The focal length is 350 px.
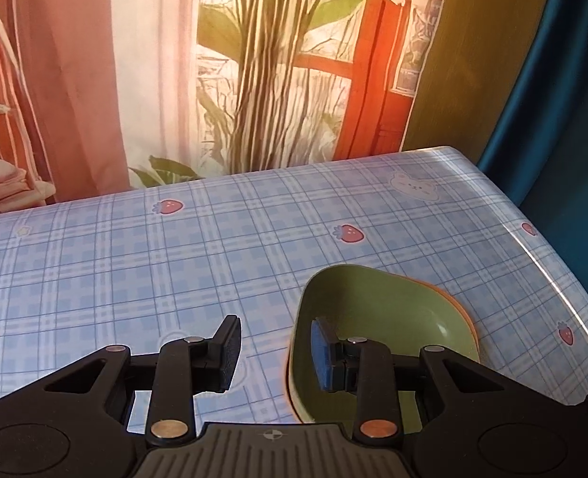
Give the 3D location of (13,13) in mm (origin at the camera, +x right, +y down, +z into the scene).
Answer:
(-285, -235, 220)

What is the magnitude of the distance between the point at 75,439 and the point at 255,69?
1.323ft

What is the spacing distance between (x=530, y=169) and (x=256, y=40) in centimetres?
51.7

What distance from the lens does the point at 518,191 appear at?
562 mm

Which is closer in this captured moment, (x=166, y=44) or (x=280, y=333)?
(x=280, y=333)

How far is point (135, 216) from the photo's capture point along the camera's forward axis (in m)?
0.328

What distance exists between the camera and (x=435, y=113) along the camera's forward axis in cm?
58.2

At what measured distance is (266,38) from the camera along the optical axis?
0.353 metres

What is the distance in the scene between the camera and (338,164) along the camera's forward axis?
17.81 inches

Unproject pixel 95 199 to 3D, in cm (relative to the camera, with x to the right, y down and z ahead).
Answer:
(-21.7, -4.3, 34.6)

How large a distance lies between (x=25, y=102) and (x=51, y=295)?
239 millimetres

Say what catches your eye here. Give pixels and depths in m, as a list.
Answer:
- orange plate (466, 318): 0.257 m

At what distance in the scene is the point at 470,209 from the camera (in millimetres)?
414

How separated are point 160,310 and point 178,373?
0.198m

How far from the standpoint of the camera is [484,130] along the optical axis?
0.603 meters

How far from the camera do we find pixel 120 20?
0.934 ft

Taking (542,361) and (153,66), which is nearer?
(542,361)

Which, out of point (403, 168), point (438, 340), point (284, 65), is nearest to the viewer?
point (438, 340)
